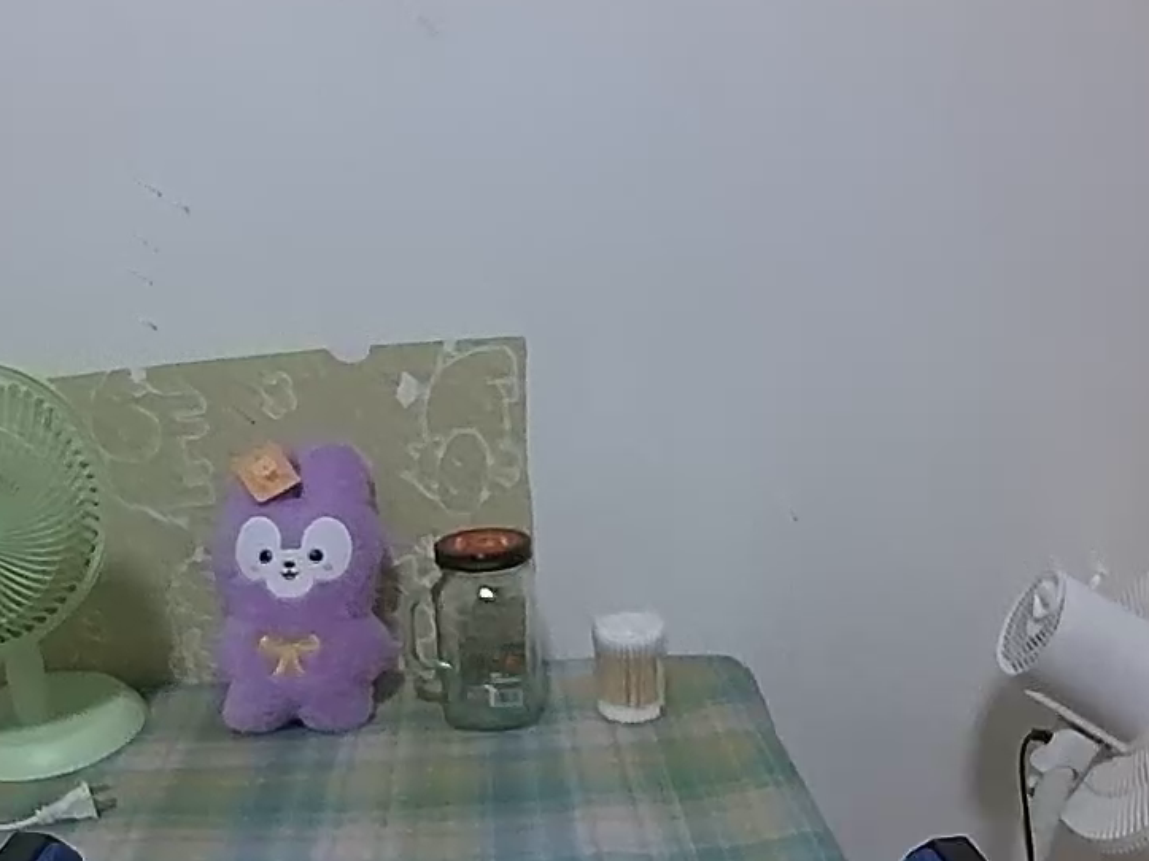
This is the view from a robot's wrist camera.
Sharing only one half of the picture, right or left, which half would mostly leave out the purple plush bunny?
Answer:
Right.
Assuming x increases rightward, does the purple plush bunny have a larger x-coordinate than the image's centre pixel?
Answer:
No.
